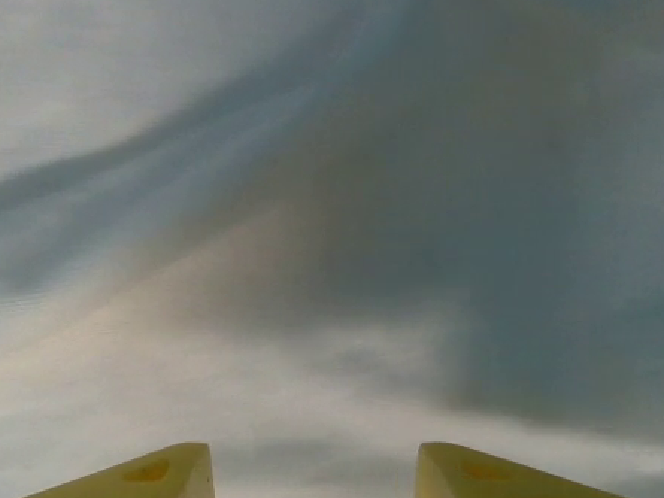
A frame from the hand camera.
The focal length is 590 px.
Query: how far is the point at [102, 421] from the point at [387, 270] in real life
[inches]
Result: The point at [102, 421] lies at a distance from the point at [387, 270] of about 2.9 in.
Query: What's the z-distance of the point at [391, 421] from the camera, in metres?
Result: The depth of the point at [391, 421] is 0.116 m.
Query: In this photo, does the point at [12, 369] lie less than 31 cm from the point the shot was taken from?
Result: Yes.
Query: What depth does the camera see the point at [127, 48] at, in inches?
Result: The point at [127, 48] sits 4.3 in from the camera.
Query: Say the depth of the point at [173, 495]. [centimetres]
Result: The point at [173, 495] has a depth from the camera of 7.2 cm.
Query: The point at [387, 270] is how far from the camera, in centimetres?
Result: Looking through the camera, the point at [387, 270] is about 11.0 cm away.
